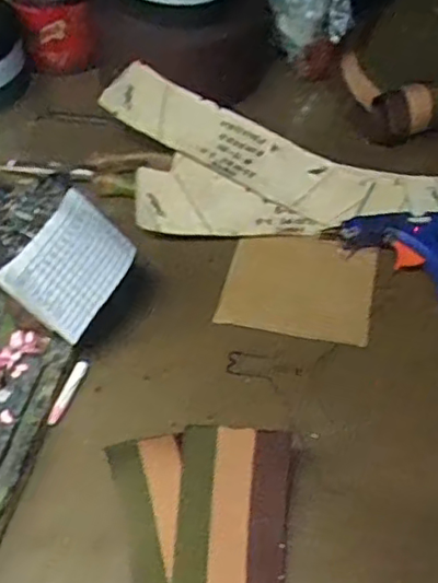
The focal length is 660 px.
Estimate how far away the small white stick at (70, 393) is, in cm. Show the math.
Endpoints: (84, 360), (49, 426)
Physical size ≈ 6.1 cm
Apparent size = √((84 - 49)² + (426 - 360)²) = 75 px
Depth = focal length · physical size / apparent size = 660 · 6.1 / 75 = 53.7 cm
